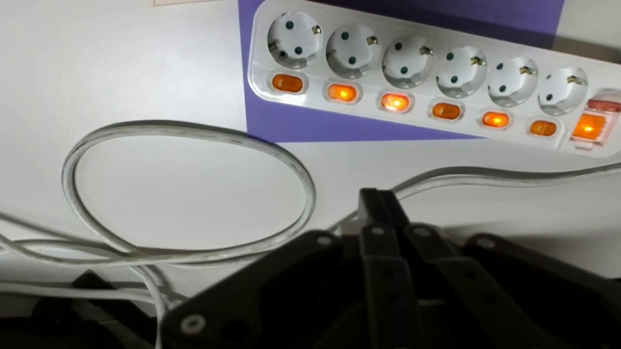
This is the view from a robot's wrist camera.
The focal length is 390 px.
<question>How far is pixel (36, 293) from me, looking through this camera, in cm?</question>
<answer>Around 39.3 centimeters</answer>
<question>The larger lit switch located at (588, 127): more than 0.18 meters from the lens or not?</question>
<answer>Yes</answer>
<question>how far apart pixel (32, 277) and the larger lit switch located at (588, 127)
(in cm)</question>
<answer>Around 53.1 centimeters</answer>
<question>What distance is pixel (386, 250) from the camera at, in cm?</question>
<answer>Around 11.6 centimeters</answer>
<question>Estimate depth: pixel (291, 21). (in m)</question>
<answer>Around 0.285 meters</answer>
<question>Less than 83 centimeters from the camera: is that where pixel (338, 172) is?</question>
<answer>Yes</answer>
